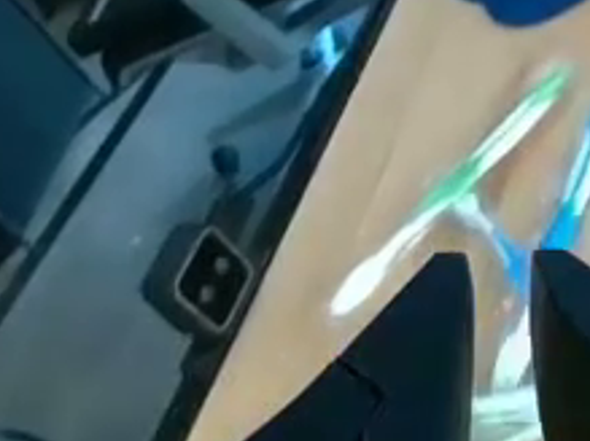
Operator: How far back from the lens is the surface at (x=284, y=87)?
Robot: Around 209 centimeters.
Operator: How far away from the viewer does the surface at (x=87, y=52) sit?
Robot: 148 centimeters or so.
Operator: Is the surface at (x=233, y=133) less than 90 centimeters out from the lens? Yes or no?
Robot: no
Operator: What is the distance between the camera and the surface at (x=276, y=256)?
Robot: The camera is 52 centimeters from the surface at (x=276, y=256).
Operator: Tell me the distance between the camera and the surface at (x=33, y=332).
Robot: Somewhere near 203 centimeters.
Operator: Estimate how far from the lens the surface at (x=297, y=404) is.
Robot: It's about 7 centimeters away.
